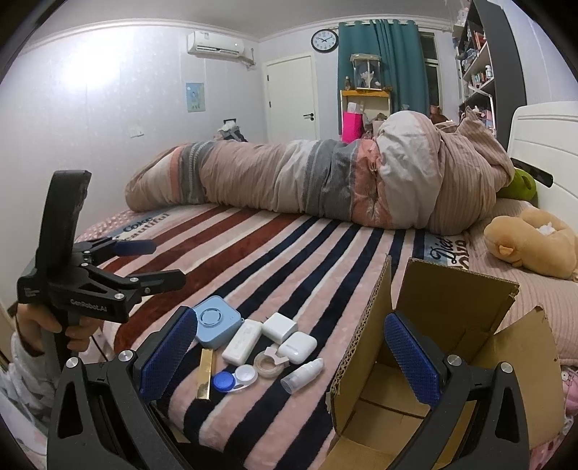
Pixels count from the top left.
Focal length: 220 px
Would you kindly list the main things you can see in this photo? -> Bed, rolled bedding, cardboard box, plush toy, curtain, door, clock, air conditioner, grippers, small white and blue items
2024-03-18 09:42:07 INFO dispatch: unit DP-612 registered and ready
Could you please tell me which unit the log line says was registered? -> DP-612
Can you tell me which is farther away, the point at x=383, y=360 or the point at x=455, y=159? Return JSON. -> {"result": "point at x=455, y=159"}
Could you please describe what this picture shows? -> It shows a bedroom where a hand holds a black gripper device over a bed with striped covers, with small white and blue items and an open cardboard box on it.
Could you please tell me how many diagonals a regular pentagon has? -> A regular pentagon has five diagonals.
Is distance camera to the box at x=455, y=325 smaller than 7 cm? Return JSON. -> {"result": false}
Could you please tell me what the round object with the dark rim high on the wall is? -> It is a wall clock.
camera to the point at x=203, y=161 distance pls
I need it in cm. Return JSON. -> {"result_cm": 78.4}
